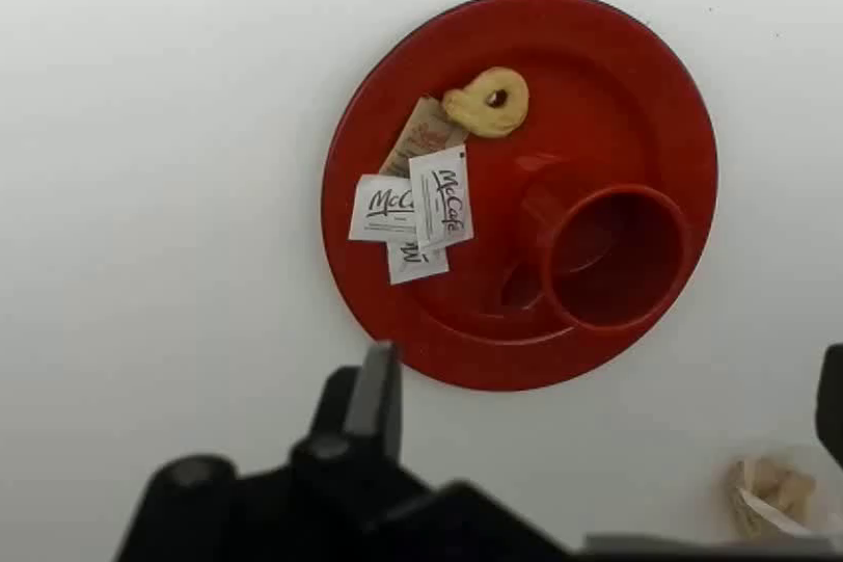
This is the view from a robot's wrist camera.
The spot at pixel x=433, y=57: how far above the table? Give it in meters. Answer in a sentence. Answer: Measured up from the table, the spot at pixel x=433, y=57 is at 0.021 m.
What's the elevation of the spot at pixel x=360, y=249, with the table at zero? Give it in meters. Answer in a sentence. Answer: The spot at pixel x=360, y=249 is 0.020 m above the table.
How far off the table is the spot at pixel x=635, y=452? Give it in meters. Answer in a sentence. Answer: Relative to the table, the height of the spot at pixel x=635, y=452 is 0.000 m.
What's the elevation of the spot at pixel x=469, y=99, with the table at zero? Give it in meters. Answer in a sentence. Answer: Relative to the table, the height of the spot at pixel x=469, y=99 is 0.021 m.
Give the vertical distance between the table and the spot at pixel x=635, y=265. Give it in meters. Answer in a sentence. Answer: Measured up from the table, the spot at pixel x=635, y=265 is at 0.026 m.
